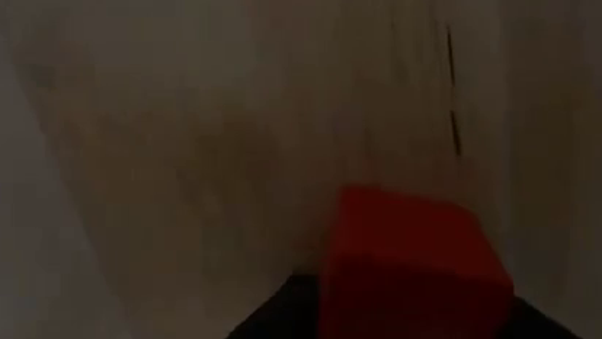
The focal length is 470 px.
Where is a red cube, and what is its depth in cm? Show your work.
Pixel: (418, 284)
Edge pixels: (321, 286), (504, 321)
Apparent size = sqrt((504 - 321)^2 + (321 - 286)^2) = 186 px
Physical size: about 3.1 cm
Distance = focal length * physical size / apparent size = 470 * 3.1 / 186 = 7.8 cm
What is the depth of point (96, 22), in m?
0.086
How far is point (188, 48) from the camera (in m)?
0.088
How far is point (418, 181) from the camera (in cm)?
10.0
